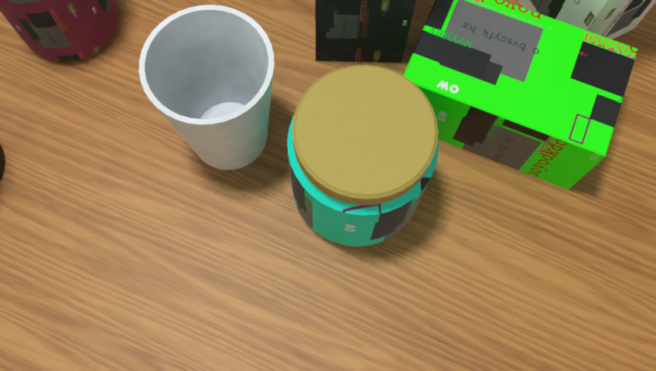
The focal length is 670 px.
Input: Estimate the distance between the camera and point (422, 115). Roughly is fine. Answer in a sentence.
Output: Point (422, 115) sits 353 mm from the camera.
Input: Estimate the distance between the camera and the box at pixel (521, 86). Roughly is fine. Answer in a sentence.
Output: The box at pixel (521, 86) sits 398 mm from the camera.
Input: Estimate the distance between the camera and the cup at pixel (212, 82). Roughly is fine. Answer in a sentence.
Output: The cup at pixel (212, 82) sits 431 mm from the camera.
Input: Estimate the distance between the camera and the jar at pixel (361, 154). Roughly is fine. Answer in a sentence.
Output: The jar at pixel (361, 154) sits 346 mm from the camera.
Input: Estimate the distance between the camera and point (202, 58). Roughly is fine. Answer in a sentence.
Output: Point (202, 58) sits 407 mm from the camera.
